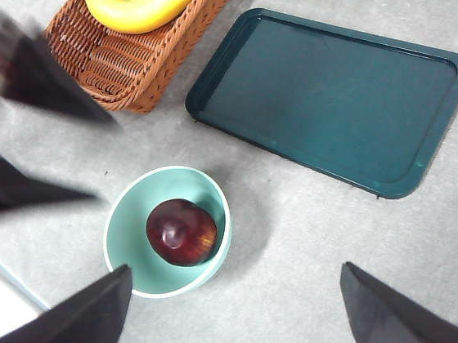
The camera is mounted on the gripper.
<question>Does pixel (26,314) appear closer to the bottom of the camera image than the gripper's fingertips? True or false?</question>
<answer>True.</answer>
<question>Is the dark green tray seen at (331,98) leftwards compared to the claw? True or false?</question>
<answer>False.</answer>
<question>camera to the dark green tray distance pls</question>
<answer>384mm from the camera.</answer>
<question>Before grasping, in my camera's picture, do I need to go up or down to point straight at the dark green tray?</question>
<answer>Up, in the camera frame.</answer>
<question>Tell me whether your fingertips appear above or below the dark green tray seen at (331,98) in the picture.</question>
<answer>In the picture, the fingertips are below the dark green tray seen at (331,98).</answer>
